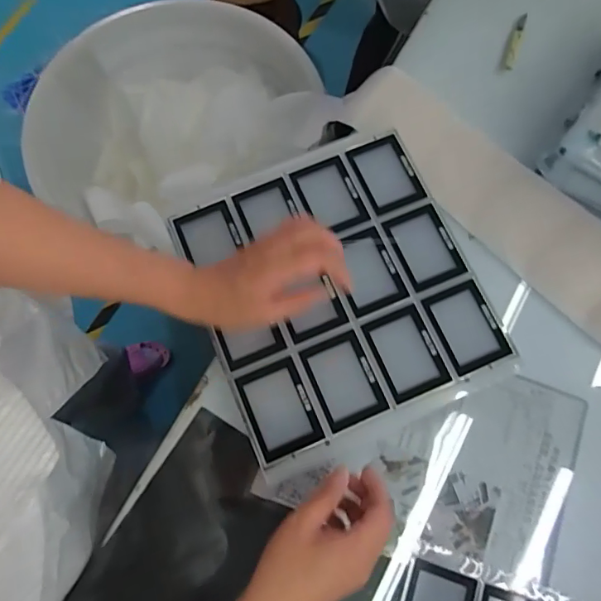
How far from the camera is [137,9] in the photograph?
0.88m

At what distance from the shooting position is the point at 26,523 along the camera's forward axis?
269mm

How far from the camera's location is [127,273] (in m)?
0.37

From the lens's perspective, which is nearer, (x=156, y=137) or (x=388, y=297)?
(x=388, y=297)

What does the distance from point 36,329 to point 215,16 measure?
719 mm

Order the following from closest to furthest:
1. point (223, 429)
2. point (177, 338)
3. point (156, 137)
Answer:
1. point (223, 429)
2. point (156, 137)
3. point (177, 338)

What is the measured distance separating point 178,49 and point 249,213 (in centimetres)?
60.9

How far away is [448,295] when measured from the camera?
482 millimetres

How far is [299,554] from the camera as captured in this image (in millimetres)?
347

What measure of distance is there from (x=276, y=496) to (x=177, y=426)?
0.409ft

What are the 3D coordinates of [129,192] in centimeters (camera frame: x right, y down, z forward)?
(-38.1, -24.1, 104.4)

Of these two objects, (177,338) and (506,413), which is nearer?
(506,413)

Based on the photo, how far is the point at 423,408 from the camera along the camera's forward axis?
46.2 cm

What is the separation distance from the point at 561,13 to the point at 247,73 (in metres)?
0.56

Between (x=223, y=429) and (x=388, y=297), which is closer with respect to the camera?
(x=388, y=297)

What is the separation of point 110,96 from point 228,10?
0.29 metres

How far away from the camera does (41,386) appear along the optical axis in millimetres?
426

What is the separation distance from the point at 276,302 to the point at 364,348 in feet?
0.39

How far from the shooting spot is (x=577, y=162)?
0.48 metres

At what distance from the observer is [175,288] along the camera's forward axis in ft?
1.26

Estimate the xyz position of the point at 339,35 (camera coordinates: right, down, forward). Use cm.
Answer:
(12.3, -82.7, 146.2)

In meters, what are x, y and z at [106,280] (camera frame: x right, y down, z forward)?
(-0.153, -0.016, 0.369)

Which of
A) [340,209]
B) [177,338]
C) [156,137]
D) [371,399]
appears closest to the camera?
[371,399]
